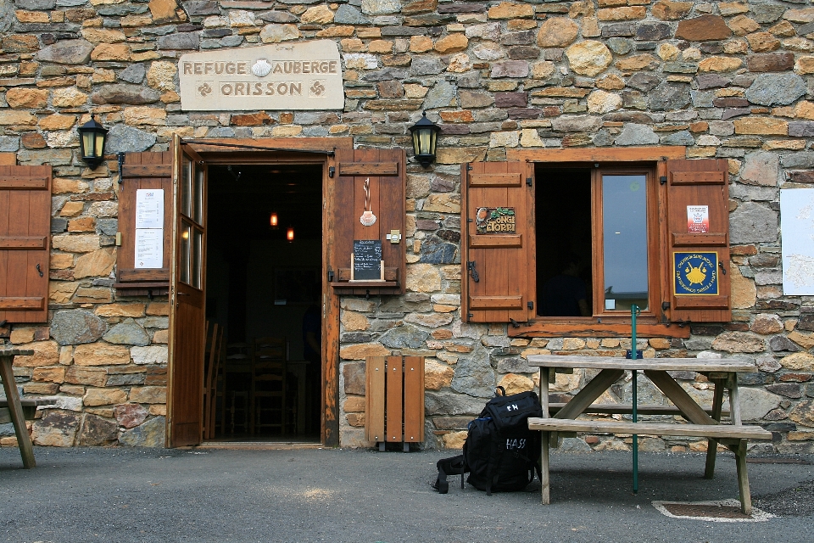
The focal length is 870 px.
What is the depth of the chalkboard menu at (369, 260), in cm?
700.8
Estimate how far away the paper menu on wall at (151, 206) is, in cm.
712.5
